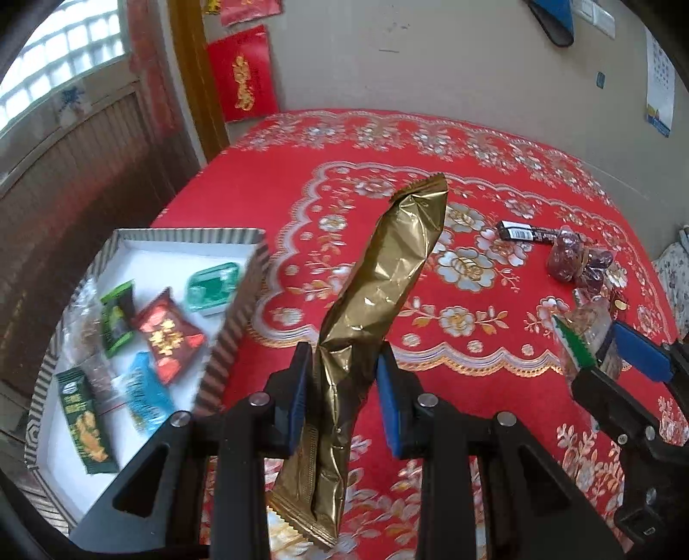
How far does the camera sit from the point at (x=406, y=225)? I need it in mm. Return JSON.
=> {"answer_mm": 118}
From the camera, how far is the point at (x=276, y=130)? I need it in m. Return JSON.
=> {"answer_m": 0.464}
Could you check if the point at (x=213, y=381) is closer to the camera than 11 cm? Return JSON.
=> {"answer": false}
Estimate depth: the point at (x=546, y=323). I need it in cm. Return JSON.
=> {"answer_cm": 18.7}
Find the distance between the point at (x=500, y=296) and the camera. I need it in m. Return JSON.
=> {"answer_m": 0.208}
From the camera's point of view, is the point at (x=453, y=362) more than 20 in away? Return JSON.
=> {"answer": false}
